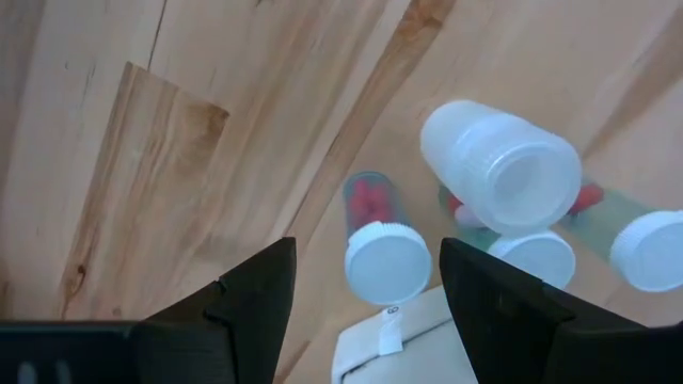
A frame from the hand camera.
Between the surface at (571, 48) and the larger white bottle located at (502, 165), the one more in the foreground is the larger white bottle located at (502, 165).
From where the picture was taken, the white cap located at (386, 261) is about 112 mm away.
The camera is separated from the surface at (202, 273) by 185 mm.
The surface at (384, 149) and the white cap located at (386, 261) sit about 69 mm from each other.
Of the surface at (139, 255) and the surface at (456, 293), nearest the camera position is the surface at (456, 293).
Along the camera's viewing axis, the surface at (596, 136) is 169 mm out.
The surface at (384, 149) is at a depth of 165 mm.
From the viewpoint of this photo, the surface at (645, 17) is 149 mm away.
